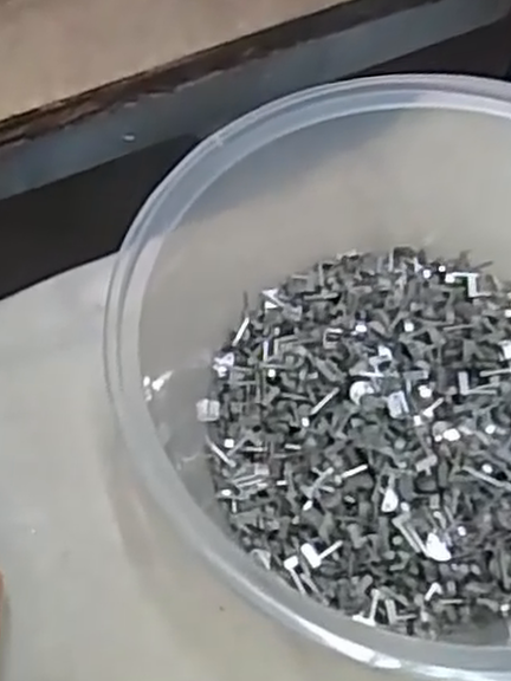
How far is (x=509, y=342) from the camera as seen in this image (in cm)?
24.2

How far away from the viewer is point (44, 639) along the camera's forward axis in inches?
8.86

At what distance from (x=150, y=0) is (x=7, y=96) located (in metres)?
0.063

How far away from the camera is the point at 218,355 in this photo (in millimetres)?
251

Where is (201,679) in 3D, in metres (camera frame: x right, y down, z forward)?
(-0.014, 0.083, 0.223)

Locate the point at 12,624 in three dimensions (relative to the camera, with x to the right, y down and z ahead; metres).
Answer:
(-0.062, 0.073, 0.226)

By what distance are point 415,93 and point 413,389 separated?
7.5cm

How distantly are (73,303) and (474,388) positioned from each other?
0.409 feet

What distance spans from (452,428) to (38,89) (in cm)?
16.3

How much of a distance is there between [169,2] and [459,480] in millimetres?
186

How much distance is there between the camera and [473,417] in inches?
9.18

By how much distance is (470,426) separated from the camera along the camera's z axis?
0.232 meters

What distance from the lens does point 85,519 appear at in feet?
0.793

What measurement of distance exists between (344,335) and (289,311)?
2.2cm

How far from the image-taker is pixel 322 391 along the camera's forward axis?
23.6 cm

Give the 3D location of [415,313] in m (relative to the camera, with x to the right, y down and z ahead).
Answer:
(0.043, -0.008, 0.244)

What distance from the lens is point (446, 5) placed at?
1.185 feet

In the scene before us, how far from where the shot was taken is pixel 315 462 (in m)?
0.235
